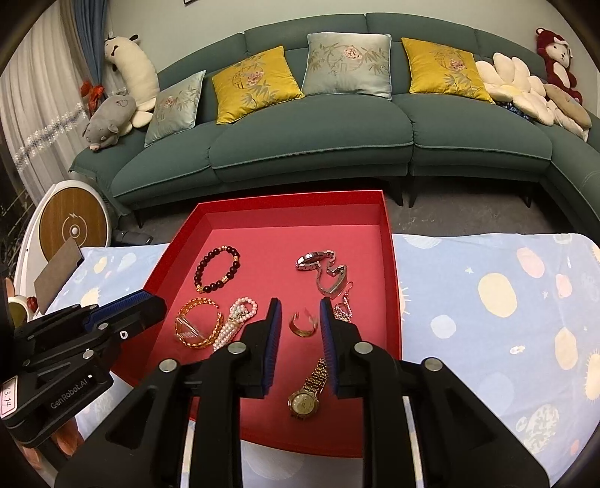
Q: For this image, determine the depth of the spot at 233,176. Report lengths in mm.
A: approx. 787 millimetres
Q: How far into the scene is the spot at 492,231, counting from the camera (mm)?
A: approx. 668 millimetres
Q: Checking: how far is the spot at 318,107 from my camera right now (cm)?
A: approx. 75 centimetres
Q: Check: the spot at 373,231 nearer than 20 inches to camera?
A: yes
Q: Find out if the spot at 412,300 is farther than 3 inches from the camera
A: yes
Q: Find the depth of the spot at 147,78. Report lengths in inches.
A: approx. 42 inches
